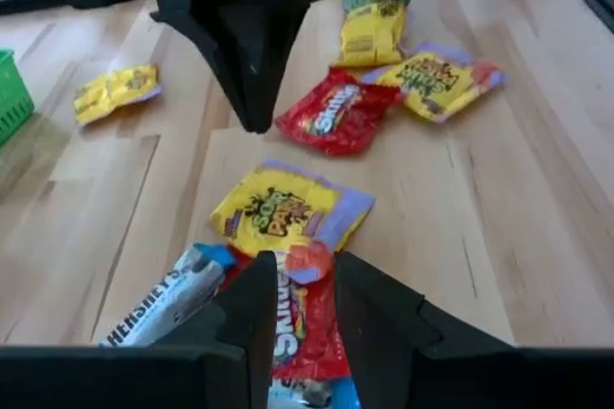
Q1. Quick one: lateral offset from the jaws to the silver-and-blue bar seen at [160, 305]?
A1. About 6.8 cm left.

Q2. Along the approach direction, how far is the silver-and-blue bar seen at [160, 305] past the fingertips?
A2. 7.2 cm in the pointing direction.

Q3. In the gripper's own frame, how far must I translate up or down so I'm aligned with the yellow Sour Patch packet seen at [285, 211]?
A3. The gripper should go 3.1 cm down.

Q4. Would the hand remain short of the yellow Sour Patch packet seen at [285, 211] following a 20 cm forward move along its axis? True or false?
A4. False

